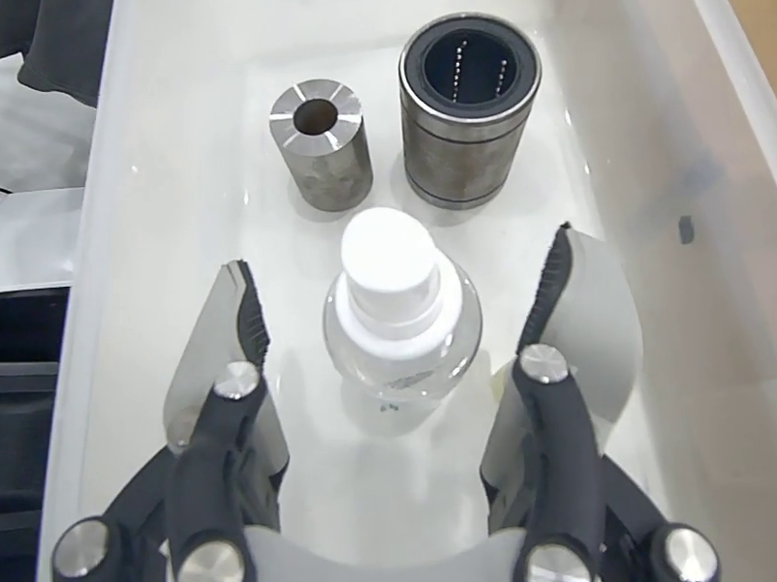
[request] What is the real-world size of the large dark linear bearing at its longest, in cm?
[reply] 7.9 cm
